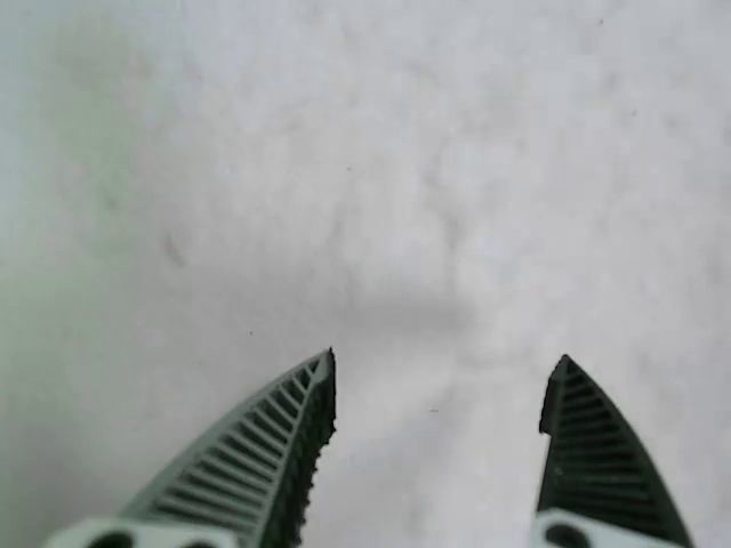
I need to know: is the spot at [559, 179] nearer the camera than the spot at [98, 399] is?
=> yes
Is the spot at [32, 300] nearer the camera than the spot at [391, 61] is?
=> no
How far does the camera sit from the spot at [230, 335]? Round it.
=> 15 centimeters
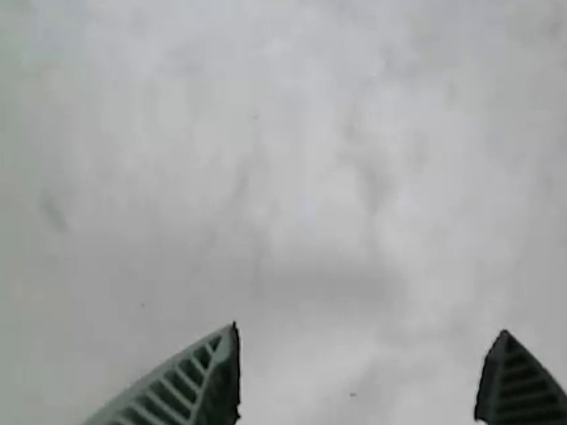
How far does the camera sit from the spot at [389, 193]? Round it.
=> 14 centimeters
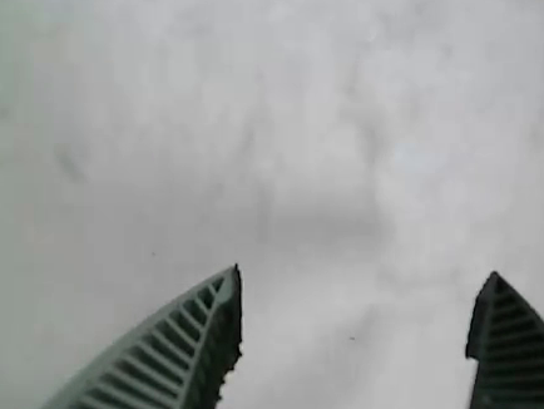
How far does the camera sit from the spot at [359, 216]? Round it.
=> 14 centimeters
